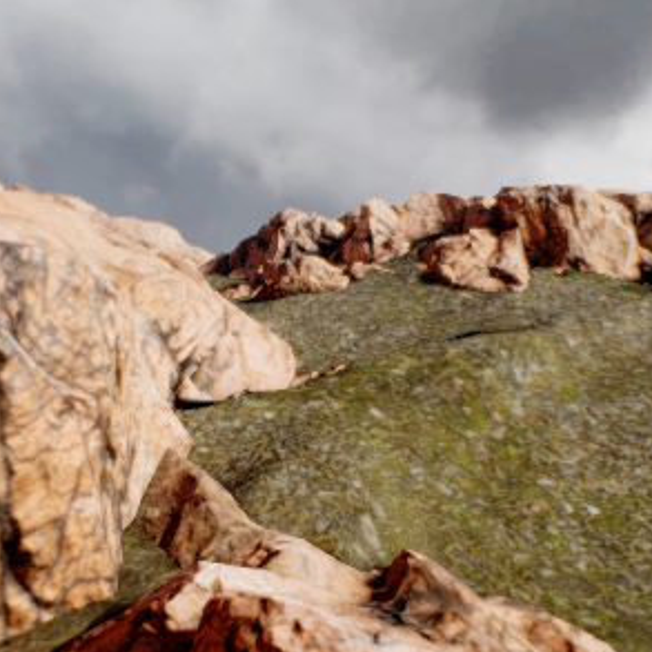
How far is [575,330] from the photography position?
74.5 m

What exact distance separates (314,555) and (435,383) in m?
25.7

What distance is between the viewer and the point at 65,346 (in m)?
27.9

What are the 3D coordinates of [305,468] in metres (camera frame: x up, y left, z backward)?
(-8.08, 1.16, -38.70)

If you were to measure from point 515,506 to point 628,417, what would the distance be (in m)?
19.2

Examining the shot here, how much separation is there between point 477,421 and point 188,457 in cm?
2124

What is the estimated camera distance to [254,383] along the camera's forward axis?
51811mm

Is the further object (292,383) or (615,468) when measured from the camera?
(292,383)

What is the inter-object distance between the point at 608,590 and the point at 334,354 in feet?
130

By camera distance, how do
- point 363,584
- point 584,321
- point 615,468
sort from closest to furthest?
point 363,584
point 615,468
point 584,321

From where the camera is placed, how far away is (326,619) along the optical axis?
1873 cm

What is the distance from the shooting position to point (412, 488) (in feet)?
133

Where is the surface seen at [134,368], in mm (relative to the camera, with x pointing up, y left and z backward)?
(-2518, 10562, -38471)

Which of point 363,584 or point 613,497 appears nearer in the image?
point 363,584

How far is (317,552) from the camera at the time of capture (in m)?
30.3

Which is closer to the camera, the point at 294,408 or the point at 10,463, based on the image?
the point at 10,463

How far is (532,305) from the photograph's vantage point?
8237cm

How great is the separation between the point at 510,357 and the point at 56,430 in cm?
4302

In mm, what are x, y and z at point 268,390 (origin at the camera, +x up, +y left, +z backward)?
(-5035, 4335, -51873)

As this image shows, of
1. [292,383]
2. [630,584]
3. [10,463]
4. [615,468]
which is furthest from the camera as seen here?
[292,383]

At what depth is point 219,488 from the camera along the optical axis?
3551 centimetres

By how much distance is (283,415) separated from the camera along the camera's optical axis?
4538 cm

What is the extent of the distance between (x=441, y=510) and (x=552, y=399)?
67.8 feet
